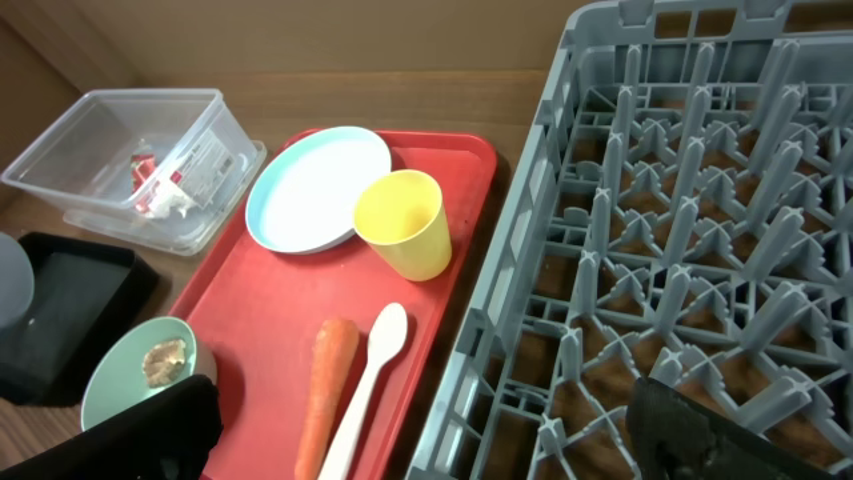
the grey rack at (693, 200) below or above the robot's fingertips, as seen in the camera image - above
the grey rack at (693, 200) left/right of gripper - right
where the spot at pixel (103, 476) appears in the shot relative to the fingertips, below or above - below
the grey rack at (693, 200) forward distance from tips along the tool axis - 7 in
